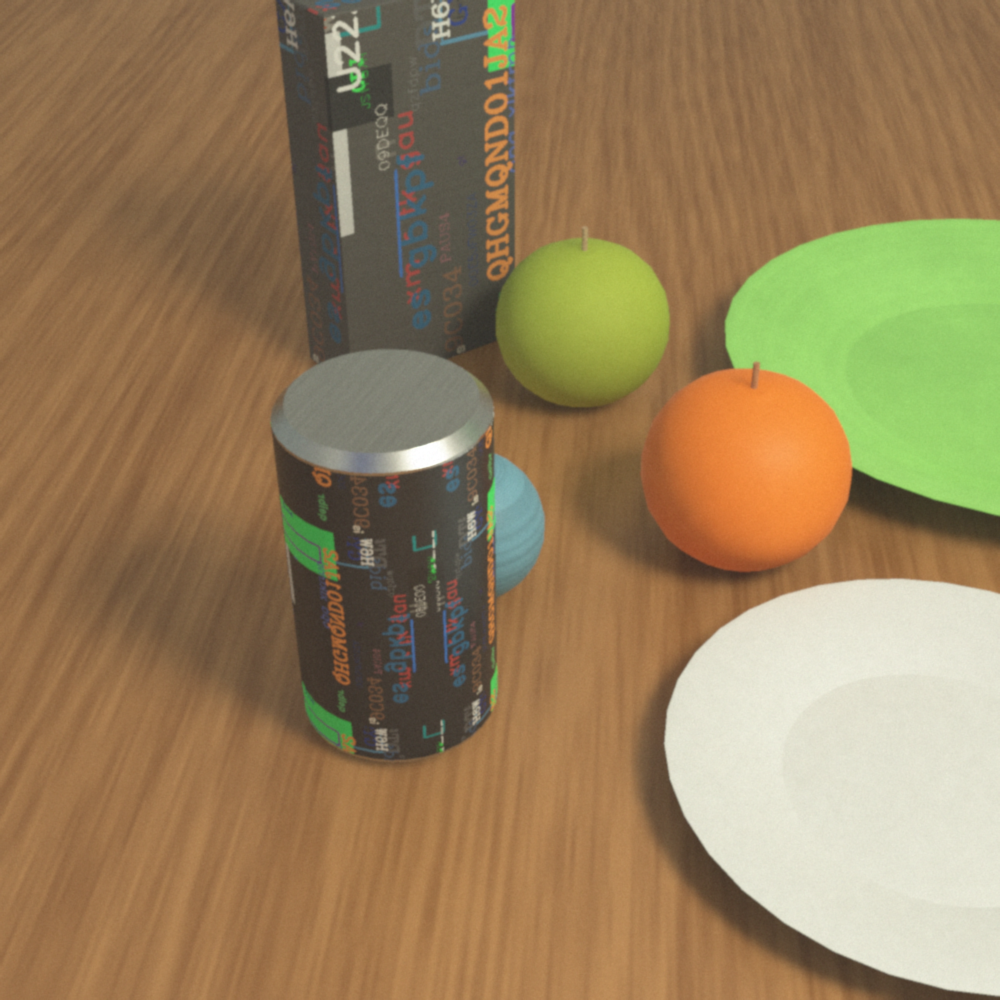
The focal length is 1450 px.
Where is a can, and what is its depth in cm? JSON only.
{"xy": [390, 550], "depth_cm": 41.9}
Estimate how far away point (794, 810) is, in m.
0.452
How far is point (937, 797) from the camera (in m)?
0.456
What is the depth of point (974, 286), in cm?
72.7
